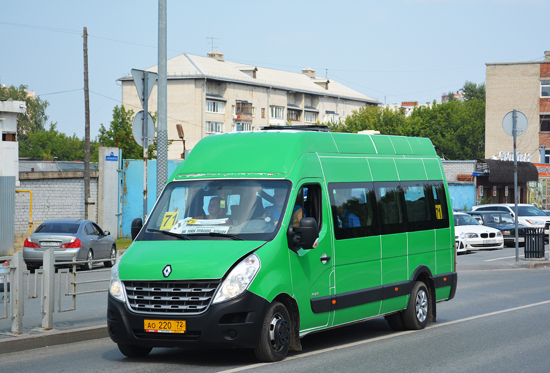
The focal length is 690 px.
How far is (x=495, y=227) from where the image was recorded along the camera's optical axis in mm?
29234

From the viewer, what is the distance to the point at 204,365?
292 inches

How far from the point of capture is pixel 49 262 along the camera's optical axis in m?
8.98

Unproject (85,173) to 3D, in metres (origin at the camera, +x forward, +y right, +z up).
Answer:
(27.56, -7.55, 0.53)

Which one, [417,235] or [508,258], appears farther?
[508,258]

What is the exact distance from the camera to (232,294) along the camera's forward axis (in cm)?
695

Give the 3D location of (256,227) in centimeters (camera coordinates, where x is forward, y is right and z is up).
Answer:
(759, -20, -45)

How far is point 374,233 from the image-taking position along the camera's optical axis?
30.4 feet

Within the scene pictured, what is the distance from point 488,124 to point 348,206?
67.5 meters

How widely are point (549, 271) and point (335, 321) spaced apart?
43.9 feet

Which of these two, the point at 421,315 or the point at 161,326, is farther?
the point at 421,315

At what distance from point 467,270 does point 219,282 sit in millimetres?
14565

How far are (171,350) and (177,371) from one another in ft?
4.71

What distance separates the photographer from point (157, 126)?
11.4 m

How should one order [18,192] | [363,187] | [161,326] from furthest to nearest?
[18,192], [363,187], [161,326]

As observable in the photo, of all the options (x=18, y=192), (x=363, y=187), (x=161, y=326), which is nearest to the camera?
(x=161, y=326)

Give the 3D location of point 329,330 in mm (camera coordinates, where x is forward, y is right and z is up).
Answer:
(10312, 810, -2146)

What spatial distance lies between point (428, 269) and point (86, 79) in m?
29.5

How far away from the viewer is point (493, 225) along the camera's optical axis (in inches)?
1166

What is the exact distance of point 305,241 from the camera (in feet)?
24.6

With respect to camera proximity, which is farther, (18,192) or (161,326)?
(18,192)

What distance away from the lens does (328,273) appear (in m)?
8.22

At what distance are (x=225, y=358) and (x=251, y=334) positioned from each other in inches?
36.9
